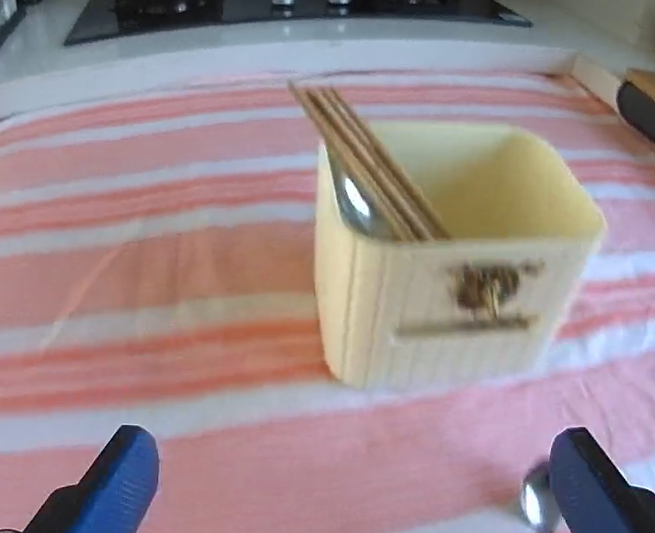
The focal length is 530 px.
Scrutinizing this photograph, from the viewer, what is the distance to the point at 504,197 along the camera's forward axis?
37.4 centimetres

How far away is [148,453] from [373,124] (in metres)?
0.284

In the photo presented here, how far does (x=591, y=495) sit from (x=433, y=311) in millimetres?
207

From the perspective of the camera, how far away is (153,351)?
352 millimetres

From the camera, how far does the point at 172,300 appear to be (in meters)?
0.385

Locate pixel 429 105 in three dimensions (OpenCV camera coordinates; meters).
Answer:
(0.127, -0.203, 0.642)

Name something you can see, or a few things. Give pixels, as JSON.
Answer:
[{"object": "metal spoon", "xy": [355, 205]}]

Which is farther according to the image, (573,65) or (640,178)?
(573,65)

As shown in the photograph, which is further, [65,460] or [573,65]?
[573,65]

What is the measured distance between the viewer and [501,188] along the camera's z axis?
37.4cm

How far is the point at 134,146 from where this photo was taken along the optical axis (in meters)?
0.542

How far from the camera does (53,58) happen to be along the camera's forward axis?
0.616 metres

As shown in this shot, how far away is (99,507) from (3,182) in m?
0.530

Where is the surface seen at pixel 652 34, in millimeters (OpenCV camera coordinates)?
(632, -466, 833)

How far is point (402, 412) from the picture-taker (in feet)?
1.079

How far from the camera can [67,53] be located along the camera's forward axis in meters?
0.629

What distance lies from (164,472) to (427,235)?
0.220 metres
